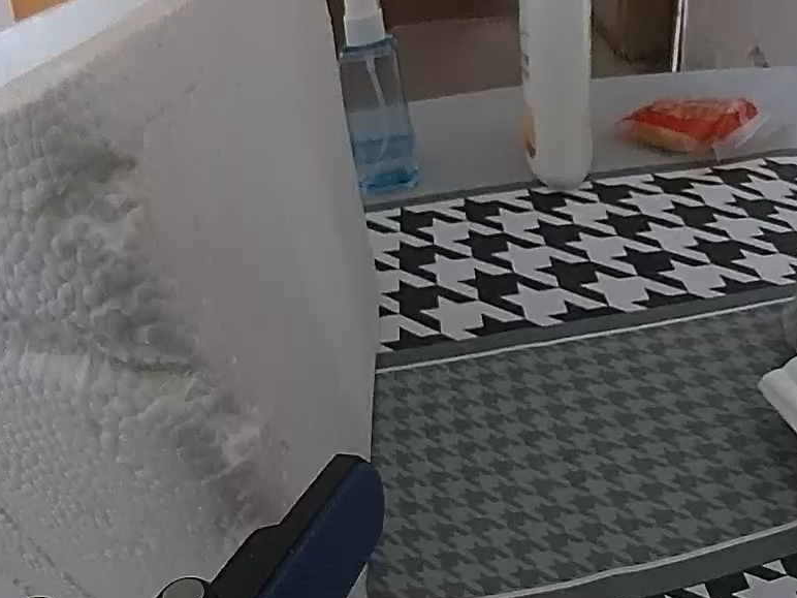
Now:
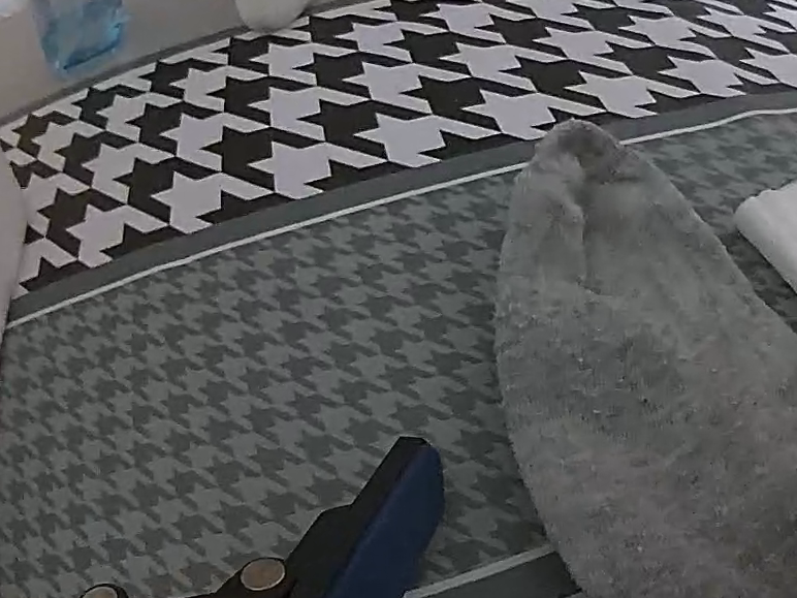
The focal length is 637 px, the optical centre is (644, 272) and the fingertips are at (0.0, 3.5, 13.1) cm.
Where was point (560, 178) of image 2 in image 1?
out of view
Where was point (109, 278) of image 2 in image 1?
[478, 349]
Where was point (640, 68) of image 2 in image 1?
out of view
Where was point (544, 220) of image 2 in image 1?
out of view
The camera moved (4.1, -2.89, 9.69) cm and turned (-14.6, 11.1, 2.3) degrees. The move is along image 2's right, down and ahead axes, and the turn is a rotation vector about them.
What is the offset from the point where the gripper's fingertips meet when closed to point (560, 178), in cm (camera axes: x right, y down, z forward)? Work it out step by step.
Match in image 1: out of view, so can't triangulate
Depth by eye ≈ 15.0 cm
Right of the camera = (x - centre x) × depth / focal length = (560 - 644) × 15.0 / 637 = -2.0 cm
Down from the camera = (y - centre y) × depth / focal length = (178 - 272) × 15.0 / 637 = -2.2 cm
Offset = (right, down, depth) - fingertips = (-2.0, -2.2, 15.0) - (0.0, 3.5, 13.1) = (-2.0, -5.7, 1.9) cm
Between the fingers? no
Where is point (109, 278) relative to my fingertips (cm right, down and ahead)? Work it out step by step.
Match in image 1: (478, 349)
Lens distortion: too large to triangulate
Depth by eye ≈ 13.6 cm
Right of the camera ≈ -15.5 cm
Down from the camera ≈ 0.2 cm
Offset = (right, down, depth) - fingertips = (-15.5, 0.2, 13.6) - (0.0, 3.5, 13.1) = (-15.5, -3.3, 0.5) cm
Between the fingers? no
